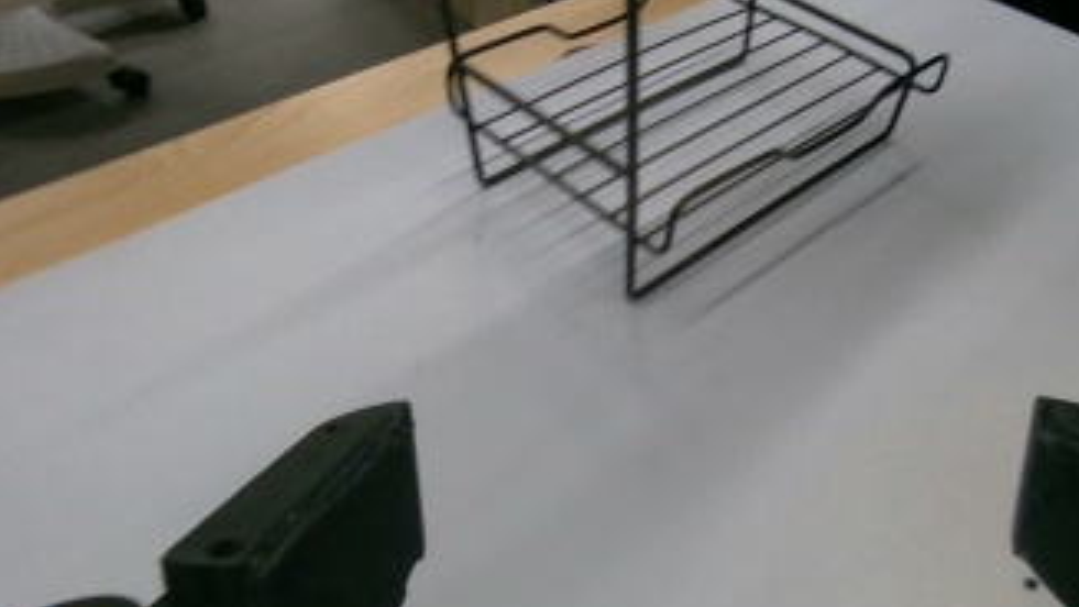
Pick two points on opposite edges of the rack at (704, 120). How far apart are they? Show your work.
Actual size ≈ 21.4 cm
Opposite edges: (470, 148), (876, 148)
Apparent size = 876 - 470 = 406 px
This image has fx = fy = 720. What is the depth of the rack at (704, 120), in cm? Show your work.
Distance from the camera = focal length · actual size / apparent size = 720 · 21.4 / 406 = 38.0 cm
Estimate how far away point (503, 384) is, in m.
0.276
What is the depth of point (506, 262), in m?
0.318
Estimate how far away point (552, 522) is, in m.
0.241
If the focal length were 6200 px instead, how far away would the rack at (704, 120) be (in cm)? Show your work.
Distance from the camera = focal length · actual size / apparent size = 6200 · 21.4 / 406 = 326.8 cm
